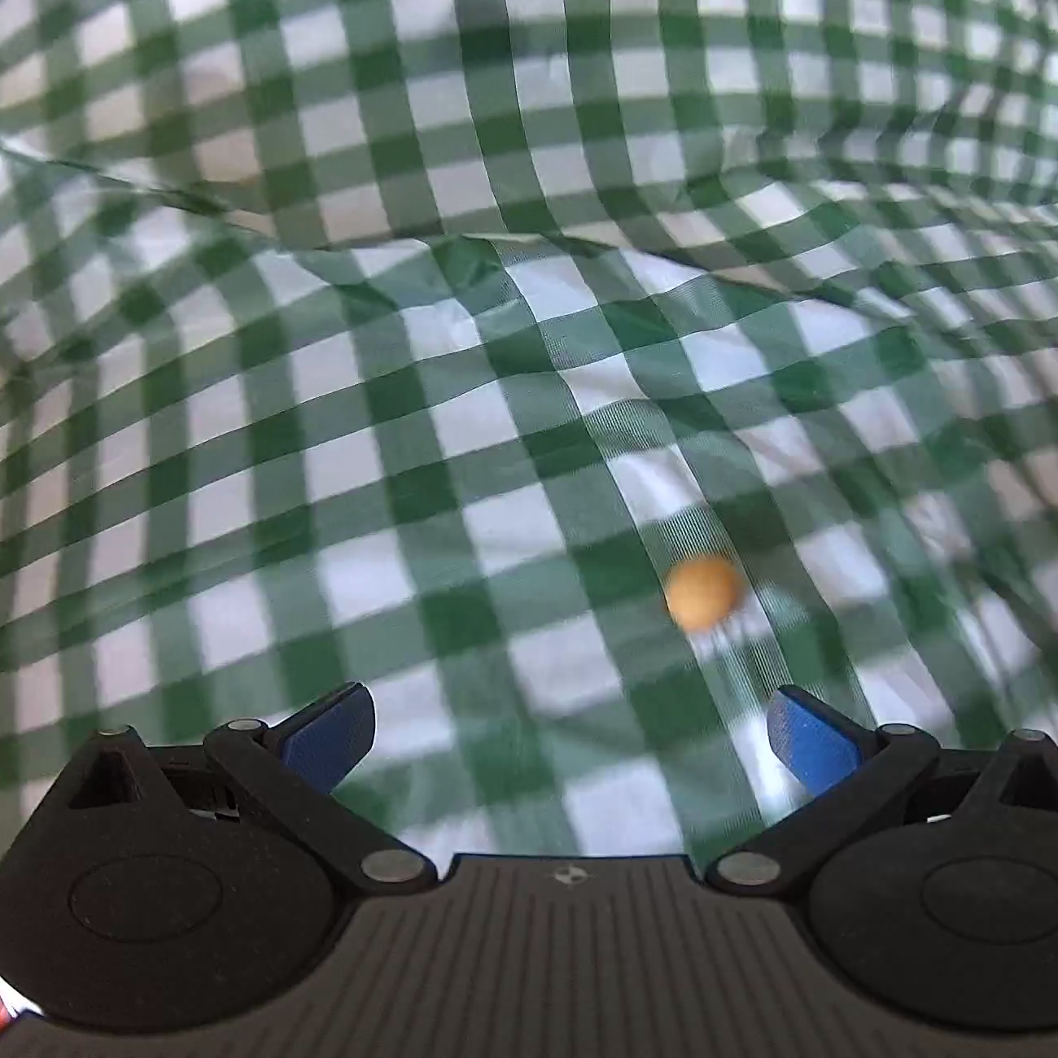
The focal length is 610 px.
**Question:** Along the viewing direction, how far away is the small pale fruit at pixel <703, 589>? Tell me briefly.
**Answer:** Somewhere near 20.1 centimeters.

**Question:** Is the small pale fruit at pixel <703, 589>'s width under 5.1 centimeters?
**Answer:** Yes

